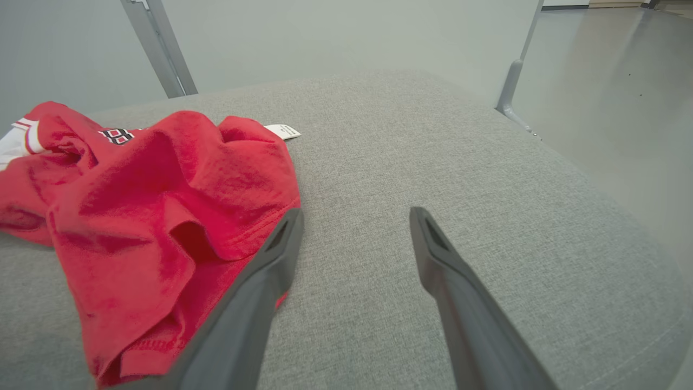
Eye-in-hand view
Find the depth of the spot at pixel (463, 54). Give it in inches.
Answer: 30.8 in
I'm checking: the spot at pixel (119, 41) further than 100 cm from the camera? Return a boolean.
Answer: false
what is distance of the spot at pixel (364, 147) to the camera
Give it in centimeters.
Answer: 26.6 cm
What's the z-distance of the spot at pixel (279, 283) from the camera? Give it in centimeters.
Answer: 8.3 cm
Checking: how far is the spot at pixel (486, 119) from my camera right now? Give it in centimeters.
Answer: 31.6 cm
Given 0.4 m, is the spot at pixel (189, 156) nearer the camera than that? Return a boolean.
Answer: true
